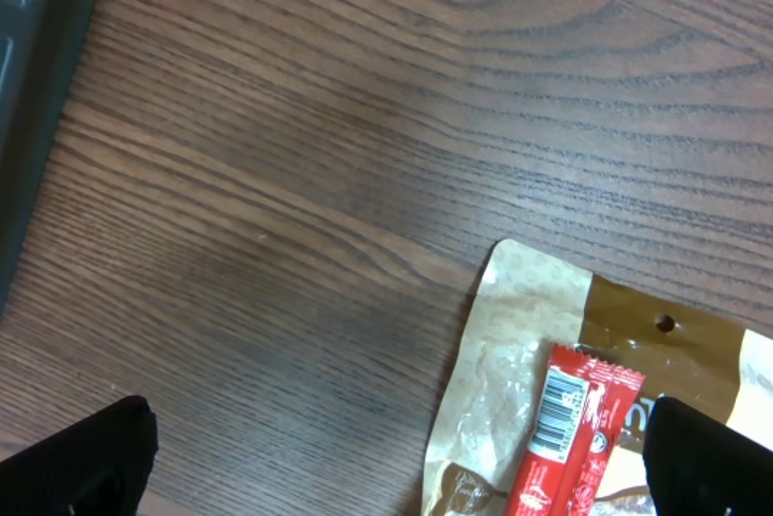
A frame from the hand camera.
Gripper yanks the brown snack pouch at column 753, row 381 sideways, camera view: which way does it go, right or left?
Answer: left
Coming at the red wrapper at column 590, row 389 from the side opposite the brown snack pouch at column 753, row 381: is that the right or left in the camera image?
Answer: left
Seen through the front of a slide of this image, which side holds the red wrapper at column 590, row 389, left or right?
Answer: right
